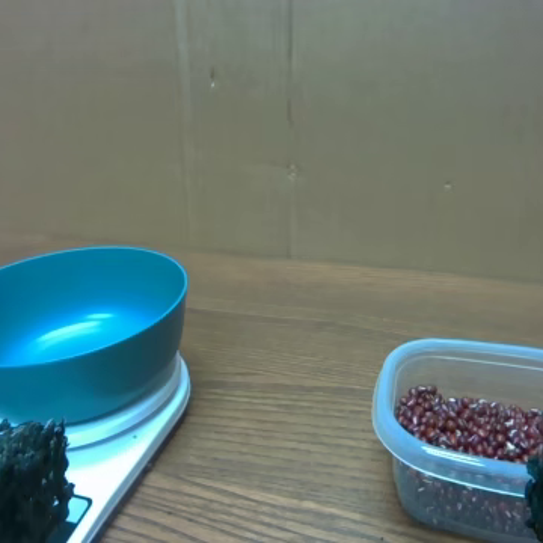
For the next grasp on the scale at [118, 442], shift left or shift right?
A. left
B. right
Answer: A.
For the next grasp on the bowl at [50, 337], shift left or shift right?
A. right
B. left
Answer: B.
How far is it, along the gripper's heading, from the fingertips to the scale?
A. 10.5 cm
B. 17.2 cm
Answer: B.
how far do the fingers have to go forward to get to the bowl at [50, 337]
A. 26.3 cm
B. 40.2 cm
Answer: A.
